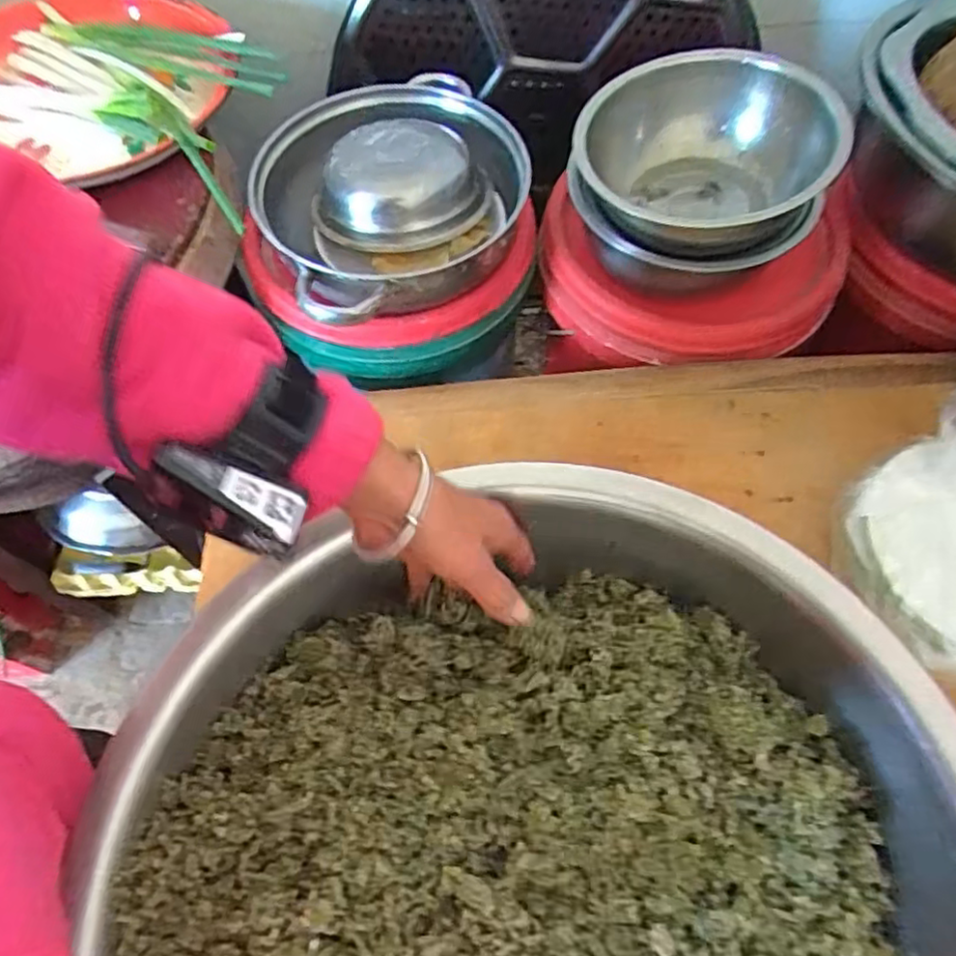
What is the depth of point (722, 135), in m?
0.552
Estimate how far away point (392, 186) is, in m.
0.625
